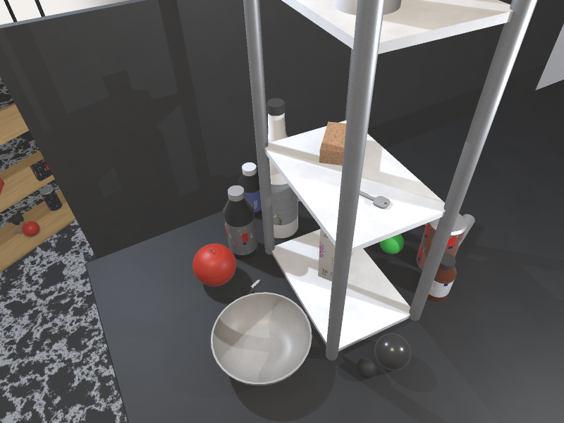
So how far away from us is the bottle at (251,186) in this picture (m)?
0.881 m.
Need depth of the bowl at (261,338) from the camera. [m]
0.722 m.
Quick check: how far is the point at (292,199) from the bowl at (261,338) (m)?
0.271 m.
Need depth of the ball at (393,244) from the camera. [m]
0.822 m.
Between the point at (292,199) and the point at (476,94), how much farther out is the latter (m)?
0.828 m.
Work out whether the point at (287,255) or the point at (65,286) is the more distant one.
The point at (65,286).
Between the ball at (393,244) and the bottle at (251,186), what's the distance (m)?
0.312 m.
